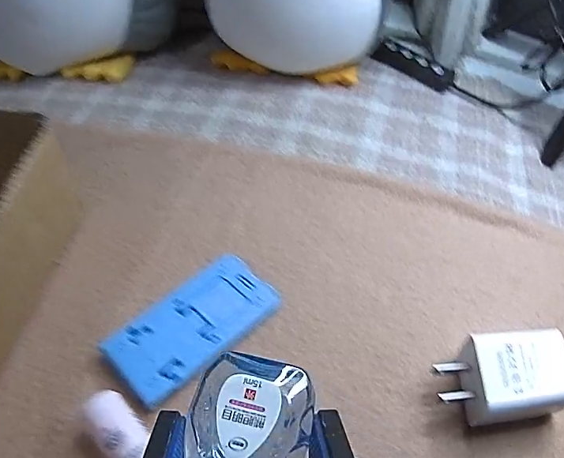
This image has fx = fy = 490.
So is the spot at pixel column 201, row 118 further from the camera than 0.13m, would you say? yes
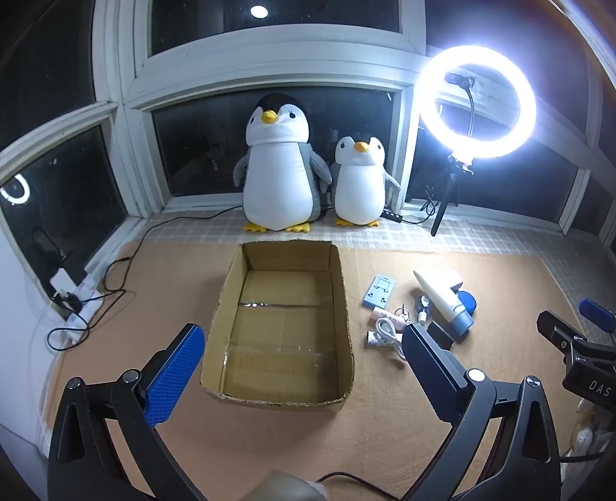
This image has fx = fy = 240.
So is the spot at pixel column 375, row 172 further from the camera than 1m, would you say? no
